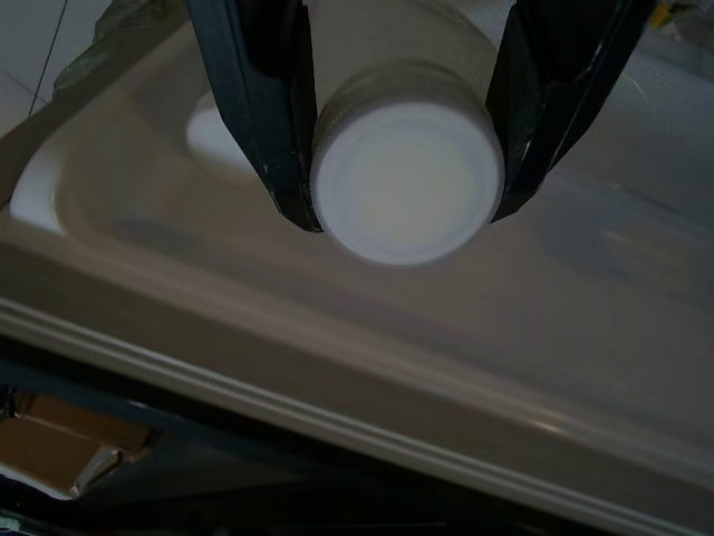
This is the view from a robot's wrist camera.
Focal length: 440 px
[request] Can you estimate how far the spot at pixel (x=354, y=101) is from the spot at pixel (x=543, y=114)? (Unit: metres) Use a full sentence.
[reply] The segment joining the spot at pixel (x=543, y=114) and the spot at pixel (x=354, y=101) has a length of 0.032 m.
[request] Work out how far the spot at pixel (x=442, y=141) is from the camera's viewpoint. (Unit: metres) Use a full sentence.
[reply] From the lens, the spot at pixel (x=442, y=141) is about 0.075 m away.
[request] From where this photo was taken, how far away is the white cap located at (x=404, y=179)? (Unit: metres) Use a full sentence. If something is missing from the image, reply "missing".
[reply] In this image, the depth of the white cap located at (x=404, y=179) is roughly 0.079 m.
